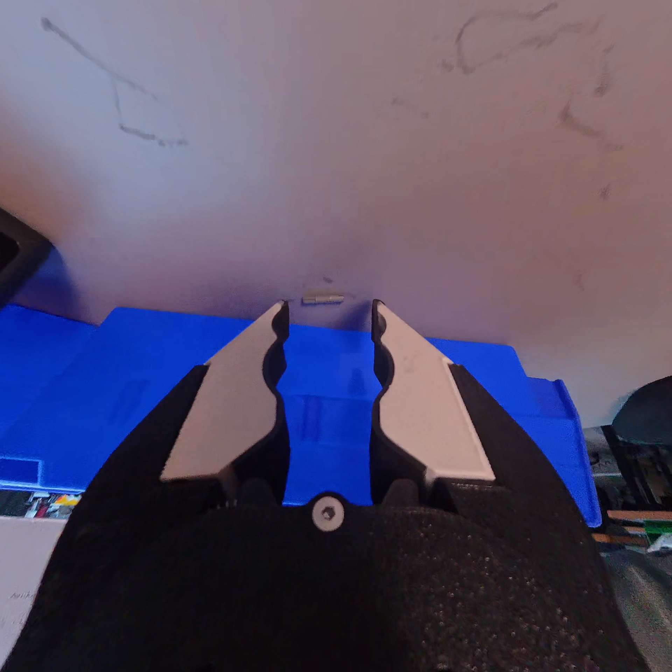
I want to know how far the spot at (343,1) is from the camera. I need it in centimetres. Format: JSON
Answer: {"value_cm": 7.0}
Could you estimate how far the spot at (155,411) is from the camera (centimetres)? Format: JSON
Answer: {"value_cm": 7.6}
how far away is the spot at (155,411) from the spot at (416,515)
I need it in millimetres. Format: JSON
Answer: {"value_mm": 69}
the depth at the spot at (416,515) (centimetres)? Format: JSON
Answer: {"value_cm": 5.2}
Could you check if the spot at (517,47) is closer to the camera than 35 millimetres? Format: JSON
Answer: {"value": false}
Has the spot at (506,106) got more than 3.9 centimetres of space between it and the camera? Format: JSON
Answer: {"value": true}
